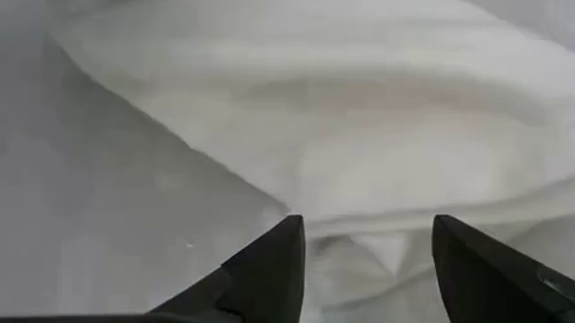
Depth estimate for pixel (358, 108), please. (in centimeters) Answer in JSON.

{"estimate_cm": 19.2}

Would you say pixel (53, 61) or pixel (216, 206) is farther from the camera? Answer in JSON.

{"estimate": "pixel (53, 61)"}

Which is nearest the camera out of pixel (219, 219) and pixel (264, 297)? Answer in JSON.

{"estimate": "pixel (264, 297)"}

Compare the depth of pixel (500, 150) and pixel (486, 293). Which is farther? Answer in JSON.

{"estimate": "pixel (500, 150)"}

